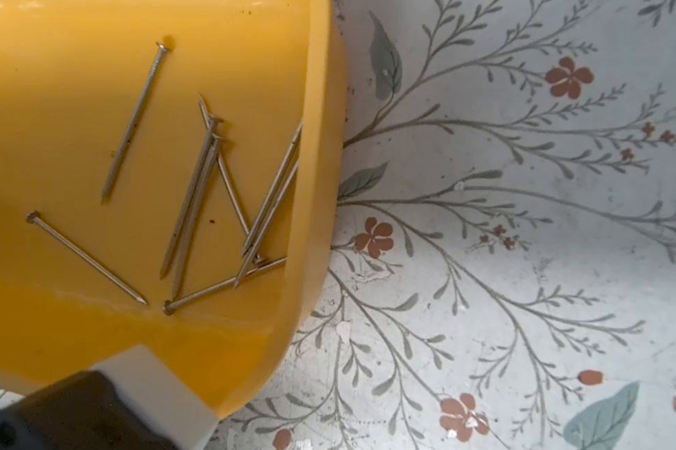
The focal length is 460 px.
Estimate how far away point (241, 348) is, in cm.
20.3
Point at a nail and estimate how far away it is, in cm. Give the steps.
Location: (35, 217)
Edge pixels: (29, 213), (141, 295)
Size in pixels = √((141 - 29)² + (295 - 213)²) = 139 px
Physical size ≈ 7.1 cm
Distance from the camera = focal length × physical size / size in pixels = 460 × 7.1 / 139 = 23.5 cm
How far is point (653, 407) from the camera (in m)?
0.169
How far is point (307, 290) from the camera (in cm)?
14.1
